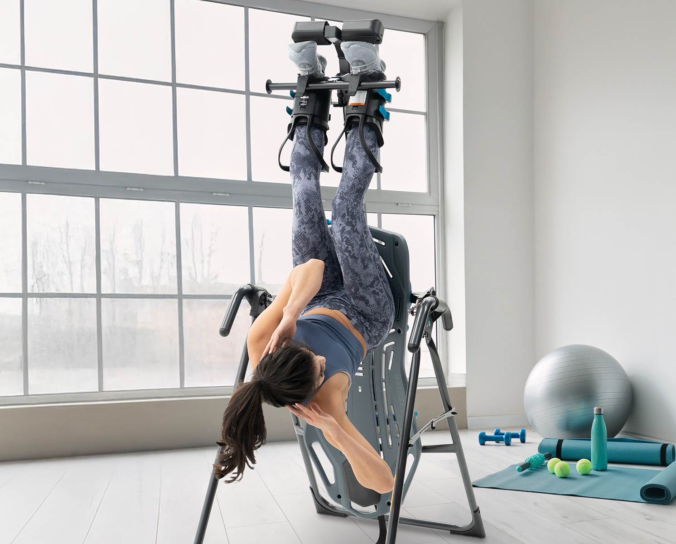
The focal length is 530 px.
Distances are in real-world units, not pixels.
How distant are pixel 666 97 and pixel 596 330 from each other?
1.52 metres

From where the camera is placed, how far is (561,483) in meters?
2.57

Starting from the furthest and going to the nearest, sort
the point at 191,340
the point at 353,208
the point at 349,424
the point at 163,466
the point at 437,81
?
the point at 437,81 → the point at 191,340 → the point at 163,466 → the point at 353,208 → the point at 349,424

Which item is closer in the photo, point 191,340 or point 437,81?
point 191,340

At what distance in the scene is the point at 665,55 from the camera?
317 cm

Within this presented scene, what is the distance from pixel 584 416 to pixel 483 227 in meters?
1.59

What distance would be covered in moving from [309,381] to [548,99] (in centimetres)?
355

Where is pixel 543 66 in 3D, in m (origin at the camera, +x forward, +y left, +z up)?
(4.17, -1.62, 1.62)

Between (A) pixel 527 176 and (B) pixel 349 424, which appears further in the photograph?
(A) pixel 527 176

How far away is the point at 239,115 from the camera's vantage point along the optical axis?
3896mm

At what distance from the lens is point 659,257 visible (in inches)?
126

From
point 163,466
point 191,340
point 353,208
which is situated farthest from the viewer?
point 191,340

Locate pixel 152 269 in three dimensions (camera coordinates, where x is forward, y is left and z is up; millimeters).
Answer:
(3613, 1268, 14)

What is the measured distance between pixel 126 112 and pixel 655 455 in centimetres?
384

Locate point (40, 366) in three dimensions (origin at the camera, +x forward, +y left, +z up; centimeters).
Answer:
(337, 190, -60)

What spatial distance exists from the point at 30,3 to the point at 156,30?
0.79 metres

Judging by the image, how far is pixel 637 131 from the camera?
11.0 feet

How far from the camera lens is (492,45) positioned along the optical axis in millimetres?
4160

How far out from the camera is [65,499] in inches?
96.8

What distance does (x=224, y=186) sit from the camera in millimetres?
3762

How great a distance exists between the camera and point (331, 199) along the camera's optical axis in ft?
13.3

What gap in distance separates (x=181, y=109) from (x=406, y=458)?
3.07 m

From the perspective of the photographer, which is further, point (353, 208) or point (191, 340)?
point (191, 340)
